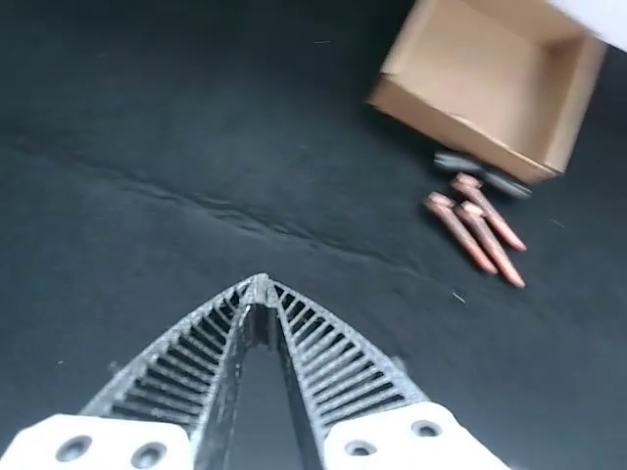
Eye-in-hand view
Guess how far the spot at (416, 358) is from the lens. (in mm) No need to be exact. 315
Q: distance between the bolts @ (475, 230) and the spot at (520, 326)? (in mm) No need to be exact. 80
Quick sanity check: the bolts @ (475, 230) more than 540 mm out from the camera? True or false? False
Along the viewing direction, how far away is the spot at (520, 326)? (in mm) No need to be exact. 342
How far is the spot at (106, 296) from where the picture was taken? (in mm) No need to be exact. 282
